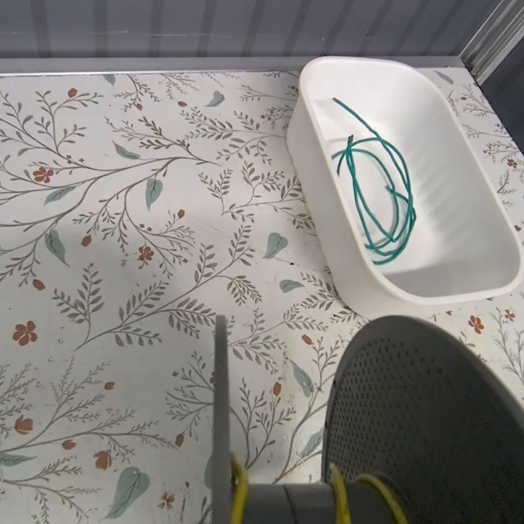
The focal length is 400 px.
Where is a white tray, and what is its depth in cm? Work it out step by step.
Location: (461, 260)
Edges: (310, 210), (473, 154)
Span in pixels = sqrt((473 - 310)^2 + (210 - 154)^2) = 172 px
True span ≈ 16.9 cm
Distance = focal length * true span / span in pixels = 400 * 16.9 / 172 = 39.3 cm
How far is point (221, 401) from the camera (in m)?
0.097
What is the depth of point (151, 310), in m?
0.317
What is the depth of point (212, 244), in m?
0.352
